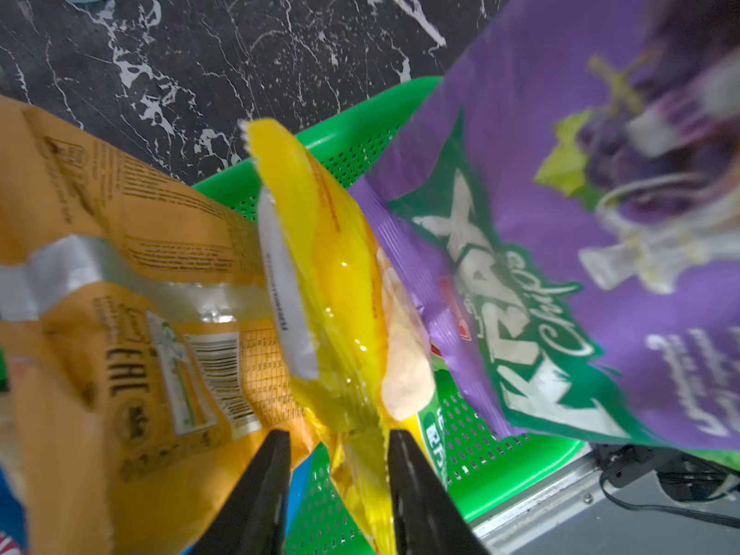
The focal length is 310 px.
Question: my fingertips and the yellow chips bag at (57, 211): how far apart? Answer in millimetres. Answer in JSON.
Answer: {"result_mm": 109}

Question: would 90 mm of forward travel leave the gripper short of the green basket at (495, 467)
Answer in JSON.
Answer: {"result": false}

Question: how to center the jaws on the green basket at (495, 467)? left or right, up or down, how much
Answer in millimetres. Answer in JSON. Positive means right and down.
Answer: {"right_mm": 109, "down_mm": 128}

